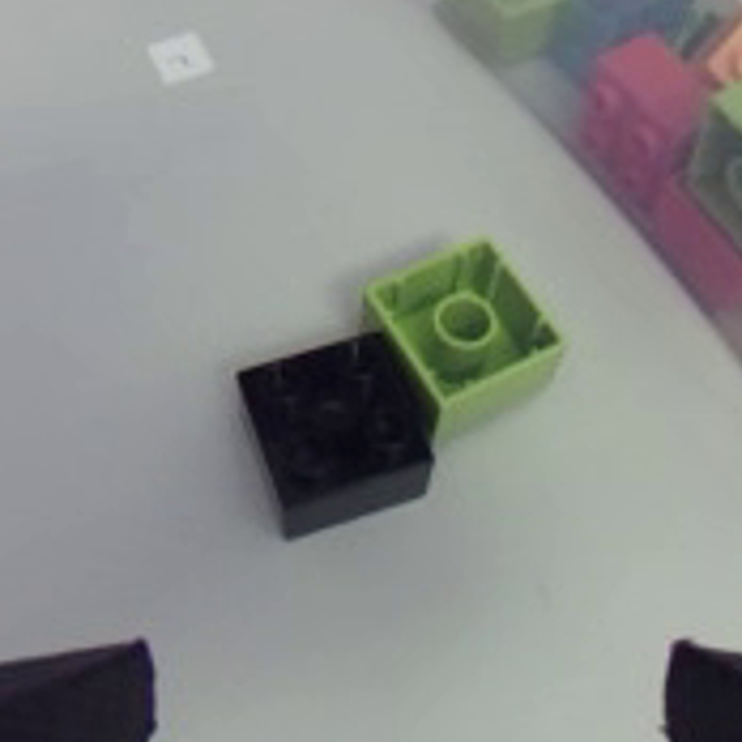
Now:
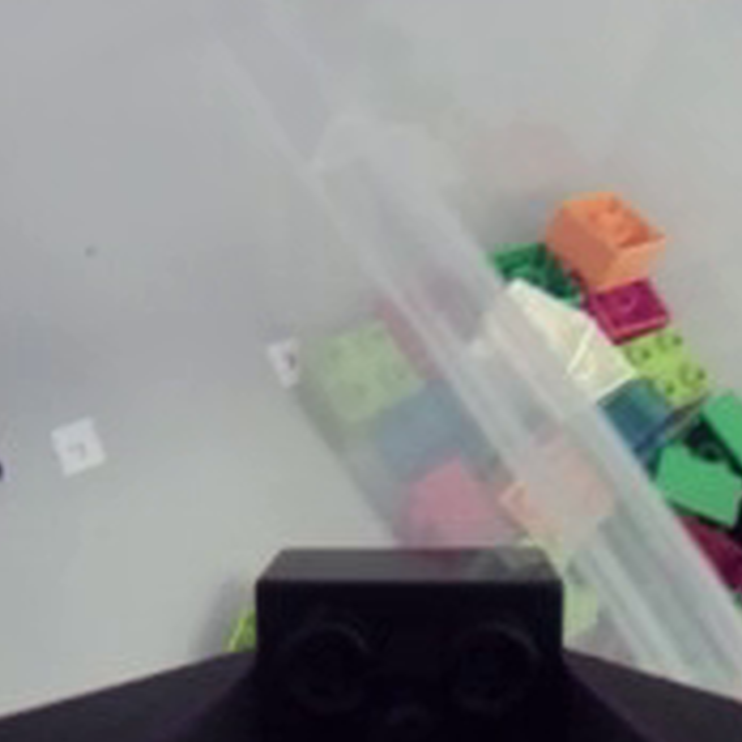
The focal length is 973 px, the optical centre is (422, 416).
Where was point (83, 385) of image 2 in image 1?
[189, 1]
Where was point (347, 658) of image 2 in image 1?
moved
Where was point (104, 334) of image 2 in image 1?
out of view
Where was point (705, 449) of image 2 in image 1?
out of view
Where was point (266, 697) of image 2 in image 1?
on the gripper
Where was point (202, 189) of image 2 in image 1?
out of view
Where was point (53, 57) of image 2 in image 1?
out of view
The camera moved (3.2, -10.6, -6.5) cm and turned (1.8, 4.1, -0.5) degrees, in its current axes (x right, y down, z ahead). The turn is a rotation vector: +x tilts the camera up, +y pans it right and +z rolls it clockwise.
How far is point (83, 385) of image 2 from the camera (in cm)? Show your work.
In image 1: (189, 1)
Lens distortion: too large to triangulate
Depth by eye ≈ 33.3 cm
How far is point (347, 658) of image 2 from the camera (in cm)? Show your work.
In image 1: it moved, so can't triangulate
Depth by eye ≈ 9.6 cm
